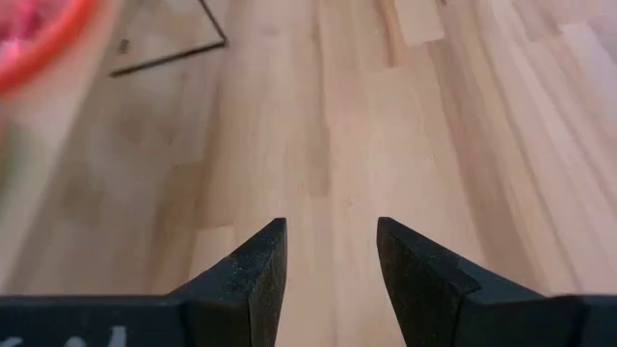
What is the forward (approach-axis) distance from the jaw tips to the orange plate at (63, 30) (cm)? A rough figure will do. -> 16
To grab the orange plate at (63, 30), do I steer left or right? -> left
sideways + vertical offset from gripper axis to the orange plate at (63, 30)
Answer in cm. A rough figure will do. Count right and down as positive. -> (-19, -8)
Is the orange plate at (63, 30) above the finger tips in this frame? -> yes
